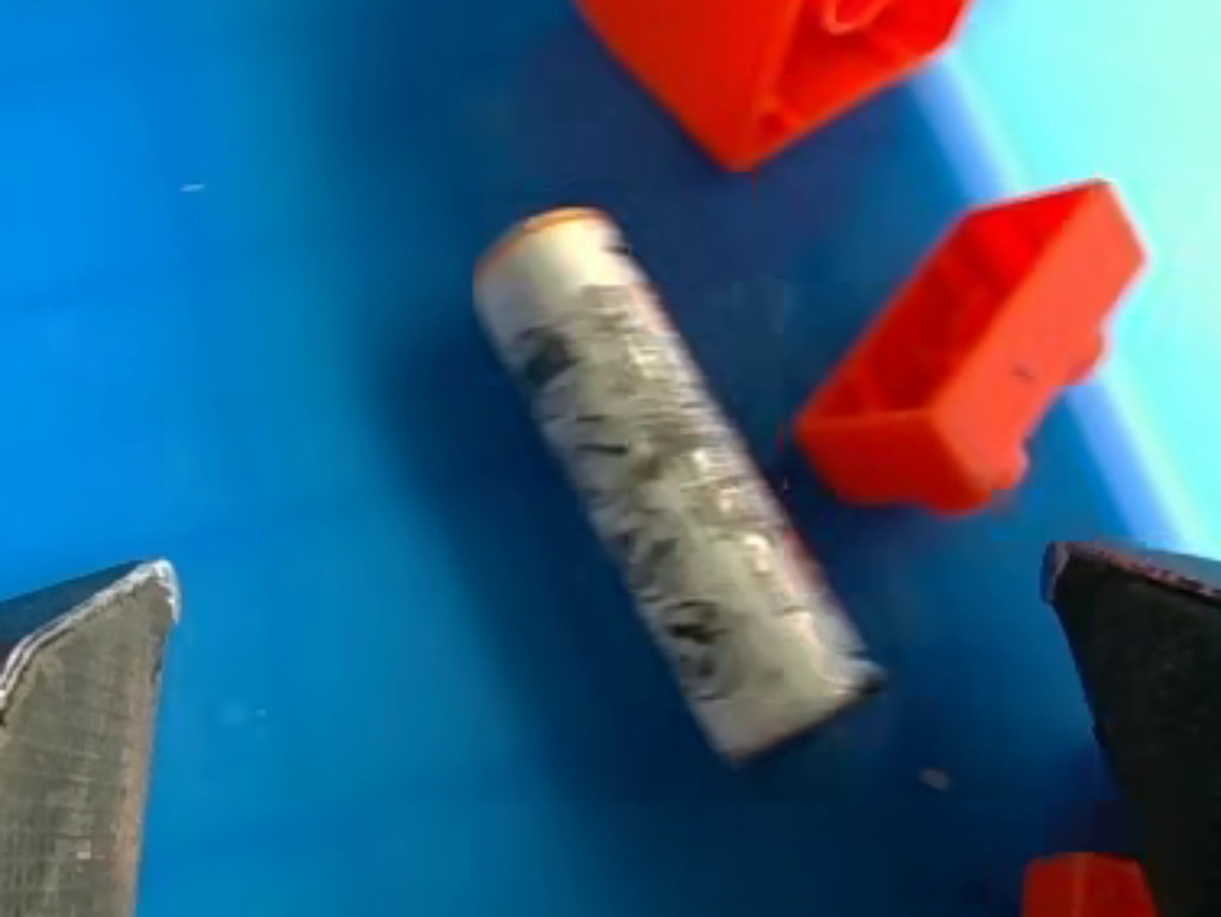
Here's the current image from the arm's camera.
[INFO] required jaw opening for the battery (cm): 1.5
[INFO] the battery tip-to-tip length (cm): 5.1
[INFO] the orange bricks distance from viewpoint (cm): 10.8
